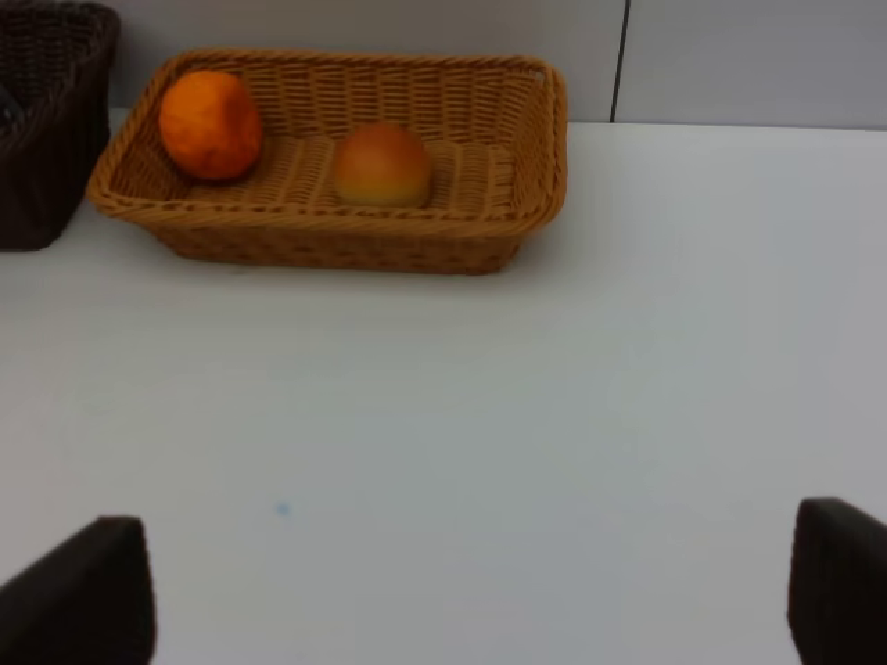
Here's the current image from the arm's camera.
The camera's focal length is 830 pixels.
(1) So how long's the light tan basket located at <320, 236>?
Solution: 29.4 centimeters
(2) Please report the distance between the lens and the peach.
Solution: 54.3 centimeters
